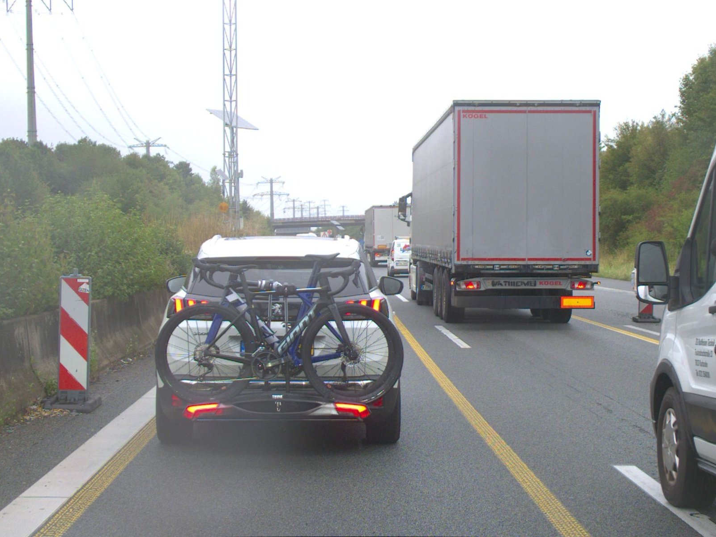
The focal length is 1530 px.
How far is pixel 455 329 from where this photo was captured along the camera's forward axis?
26646 millimetres

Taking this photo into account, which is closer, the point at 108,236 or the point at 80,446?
the point at 80,446

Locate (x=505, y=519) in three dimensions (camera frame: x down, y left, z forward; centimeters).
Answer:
(138, -81, 848)

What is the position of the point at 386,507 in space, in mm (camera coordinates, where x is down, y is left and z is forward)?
(1369, -163, 8840)

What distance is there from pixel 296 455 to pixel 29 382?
162 inches

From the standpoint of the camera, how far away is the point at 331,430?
9.98 metres

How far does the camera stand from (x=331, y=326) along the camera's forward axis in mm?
9948

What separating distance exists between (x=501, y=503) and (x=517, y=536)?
40.9 inches

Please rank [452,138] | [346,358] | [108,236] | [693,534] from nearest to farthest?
[693,534] → [346,358] → [108,236] → [452,138]

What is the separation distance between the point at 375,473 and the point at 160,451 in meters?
1.68

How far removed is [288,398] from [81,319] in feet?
14.0

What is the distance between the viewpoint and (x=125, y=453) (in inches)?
442

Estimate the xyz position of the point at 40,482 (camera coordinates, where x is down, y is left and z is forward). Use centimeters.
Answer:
(135, 201, 973)

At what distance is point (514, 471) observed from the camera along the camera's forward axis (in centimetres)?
1036

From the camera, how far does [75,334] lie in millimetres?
13826

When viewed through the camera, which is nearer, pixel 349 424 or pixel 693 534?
pixel 693 534

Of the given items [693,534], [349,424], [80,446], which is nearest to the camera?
[693,534]

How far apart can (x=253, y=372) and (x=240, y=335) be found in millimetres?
273

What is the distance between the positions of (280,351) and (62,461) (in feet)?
5.65

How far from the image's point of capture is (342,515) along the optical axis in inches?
344

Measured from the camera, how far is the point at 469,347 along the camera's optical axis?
22314 mm

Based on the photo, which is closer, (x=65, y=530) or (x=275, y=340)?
(x=65, y=530)

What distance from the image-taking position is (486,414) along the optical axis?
13.7 m
